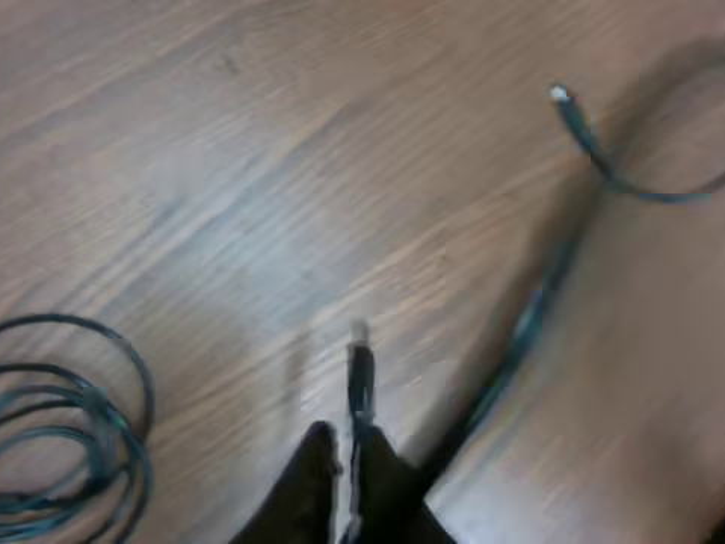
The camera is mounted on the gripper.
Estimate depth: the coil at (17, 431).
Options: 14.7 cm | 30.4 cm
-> 30.4 cm
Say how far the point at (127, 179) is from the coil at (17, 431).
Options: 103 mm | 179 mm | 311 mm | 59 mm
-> 179 mm
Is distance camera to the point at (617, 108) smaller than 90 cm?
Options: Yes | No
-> Yes
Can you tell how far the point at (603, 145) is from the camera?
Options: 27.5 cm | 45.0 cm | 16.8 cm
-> 45.0 cm
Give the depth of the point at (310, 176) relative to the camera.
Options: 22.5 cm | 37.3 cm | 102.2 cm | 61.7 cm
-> 37.3 cm
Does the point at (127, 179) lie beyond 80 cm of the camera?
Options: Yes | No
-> No
